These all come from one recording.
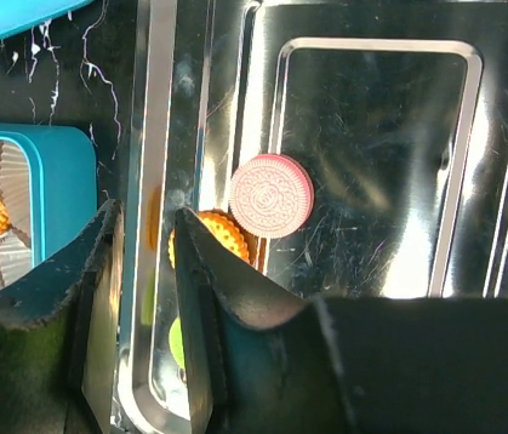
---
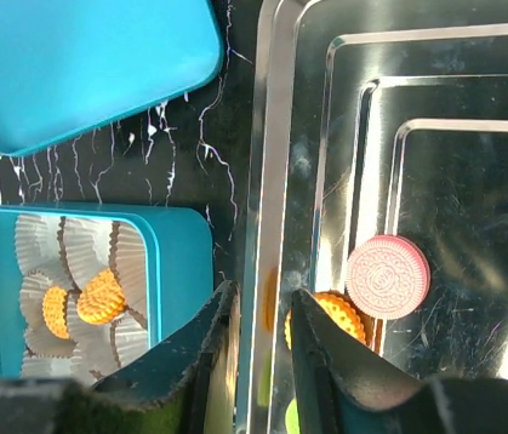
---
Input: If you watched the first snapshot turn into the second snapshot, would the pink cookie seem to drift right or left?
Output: right
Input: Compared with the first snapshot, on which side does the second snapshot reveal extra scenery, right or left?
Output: left
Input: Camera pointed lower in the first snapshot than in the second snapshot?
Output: yes
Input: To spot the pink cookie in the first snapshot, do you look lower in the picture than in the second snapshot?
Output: no
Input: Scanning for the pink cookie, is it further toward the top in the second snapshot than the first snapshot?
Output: no
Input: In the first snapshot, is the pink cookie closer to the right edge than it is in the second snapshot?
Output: no
